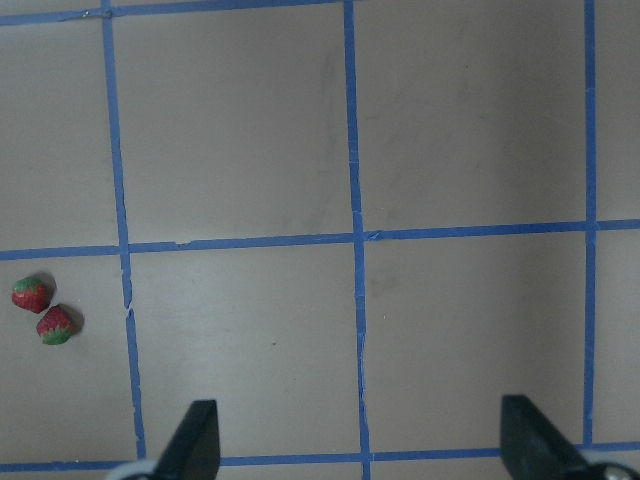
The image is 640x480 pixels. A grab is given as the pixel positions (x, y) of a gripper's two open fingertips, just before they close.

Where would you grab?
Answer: [[6, 294], [65, 293]]

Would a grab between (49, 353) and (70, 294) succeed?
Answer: Yes

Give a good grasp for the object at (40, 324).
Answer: [[33, 319], [87, 332]]

